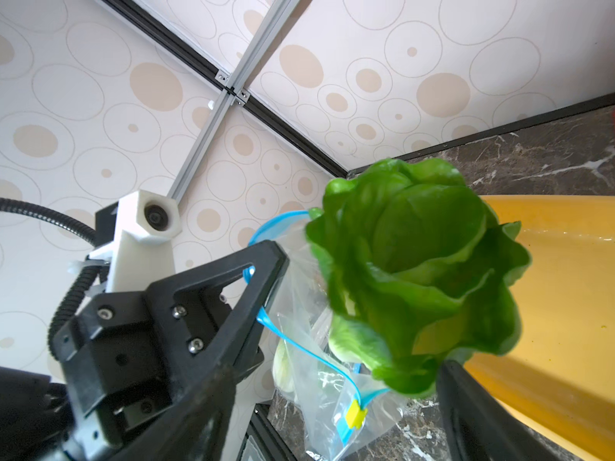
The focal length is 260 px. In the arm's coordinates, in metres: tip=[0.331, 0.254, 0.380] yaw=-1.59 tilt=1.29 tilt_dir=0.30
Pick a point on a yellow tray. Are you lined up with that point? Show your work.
Yellow tray: pixel (601, 375)
Where the gripper would land if lowered vertically: (564, 428)
Gap right in the picture: about 0.046 m
Gap up in the picture: about 0.046 m
Picture right, in the arm's axes = (cos(yaw), sin(yaw)) = (cos(-1.59), sin(-1.59)) = (-0.019, -1.000)
Picture up, in the arm's axes = (-sin(yaw), cos(yaw)) = (1.000, -0.019)
Move = gap right * picture right + gap up * picture up = 0.046 * (-0.019, -1.000) + 0.046 * (1.000, -0.019) = (0.045, -0.047) m
Goal = tip + move = (0.331, 0.254) + (0.045, -0.047) = (0.376, 0.207) m
Length of the move = sqrt(0.045^2 + (-0.047)^2) = 0.065 m
Lined up (within 0.02 m)? 0.065 >= 0.02, so no
